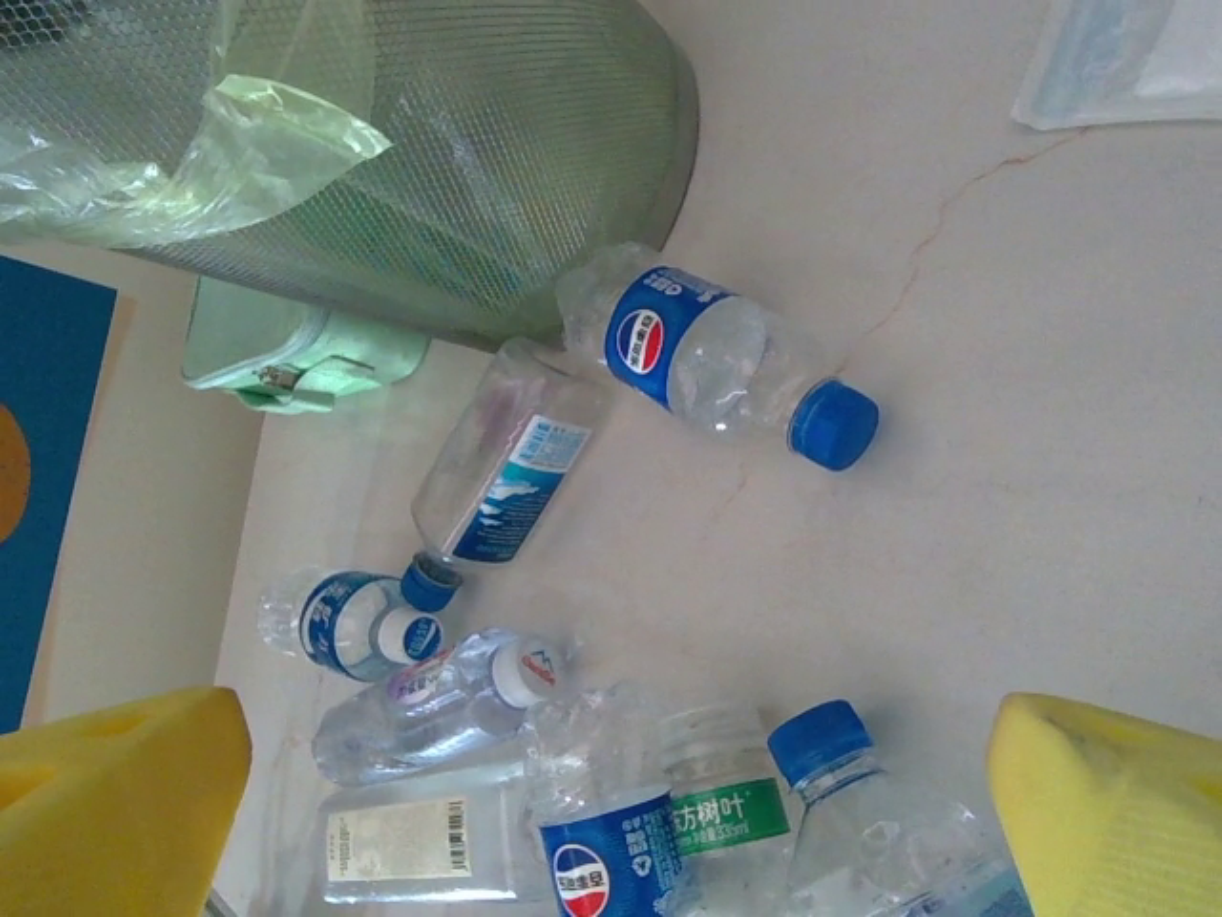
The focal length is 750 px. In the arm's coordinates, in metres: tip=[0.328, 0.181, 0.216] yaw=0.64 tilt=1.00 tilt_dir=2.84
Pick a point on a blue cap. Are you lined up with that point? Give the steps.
Blue cap: at (833, 425)
Where the gripper would land, going straight down: (1042, 697)
Gap right in the image ≈ -0.045 m
Gap up in the image ≈ 0.091 m
Image right, in the arm's axes = (cos(yaw), sin(yaw)) = (cos(0.64), sin(0.64)) = (0.802, 0.597)
Image up, in the arm's axes = (-sin(yaw), cos(yaw)) = (-0.597, 0.802)
Move = gap right * image right + gap up * image up = -0.045 * (0.802, 0.597) + 0.091 * (-0.597, 0.802) = (-0.090, 0.046) m
Target = tip + move = (0.328, 0.181) + (-0.090, 0.046) = (0.238, 0.227) m
Distance to move = sqrt((-0.090)^2 + 0.046^2) = 0.101 m
Lined up (within 0.02 m)? 0.101 >= 0.02, so no
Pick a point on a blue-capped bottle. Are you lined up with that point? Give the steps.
Blue-capped bottle: at (690, 342)
Where the gripper would land, going straight down: (1042, 697)
Gap right in the image ≈ -0.093 m
Gap up in the image ≈ 0.130 m
Image right, in the arm's axes = (cos(yaw), sin(yaw)) = (cos(0.64), sin(0.64)) = (0.802, 0.597)
Image up, in the arm's axes = (-sin(yaw), cos(yaw)) = (-0.597, 0.802)
Move = gap right * image right + gap up * image up = -0.093 * (0.802, 0.597) + 0.130 * (-0.597, 0.802) = (-0.152, 0.049) m
Target = tip + move = (0.328, 0.181) + (-0.152, 0.049) = (0.176, 0.230) m
Distance to move = sqrt((-0.152)^2 + 0.049^2) = 0.160 m
Lined up (within 0.02 m)? 0.160 >= 0.02, so no
